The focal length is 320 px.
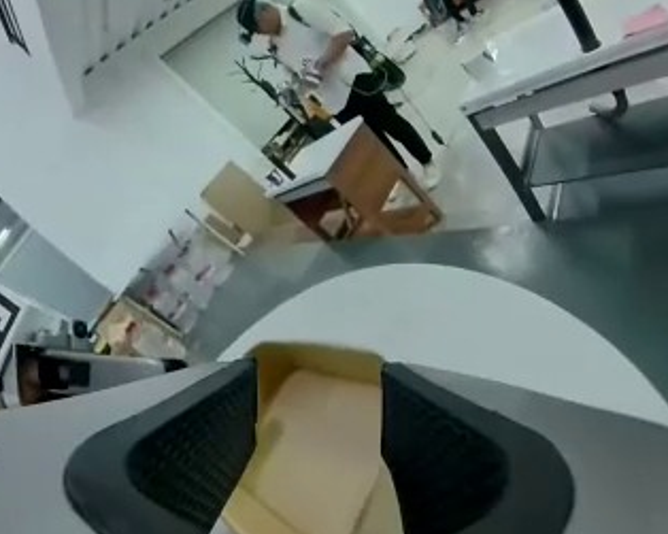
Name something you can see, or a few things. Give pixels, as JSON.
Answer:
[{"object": "container", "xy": [305, 479]}]

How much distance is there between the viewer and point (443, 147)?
86.23 inches

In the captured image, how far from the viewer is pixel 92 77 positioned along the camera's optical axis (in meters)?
2.574

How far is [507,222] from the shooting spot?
4.587 ft

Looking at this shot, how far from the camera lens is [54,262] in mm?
2720

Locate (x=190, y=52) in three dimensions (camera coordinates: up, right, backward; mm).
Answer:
(2641, -1805, -3211)

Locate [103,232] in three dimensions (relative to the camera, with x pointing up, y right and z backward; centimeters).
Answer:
(27.3, -235.9, -283.3)

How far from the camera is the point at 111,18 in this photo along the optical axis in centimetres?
205.3

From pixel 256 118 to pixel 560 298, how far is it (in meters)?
3.945

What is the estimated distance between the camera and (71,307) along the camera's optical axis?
9.359ft

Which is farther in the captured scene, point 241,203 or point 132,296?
point 241,203

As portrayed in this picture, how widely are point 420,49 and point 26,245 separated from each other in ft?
19.170

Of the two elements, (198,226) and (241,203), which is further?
(241,203)

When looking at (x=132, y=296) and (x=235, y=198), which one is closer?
(x=132, y=296)

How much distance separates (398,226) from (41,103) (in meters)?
3.733

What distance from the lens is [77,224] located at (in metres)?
2.687

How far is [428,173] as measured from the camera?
6.649 feet

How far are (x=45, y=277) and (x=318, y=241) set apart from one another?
299.5 cm
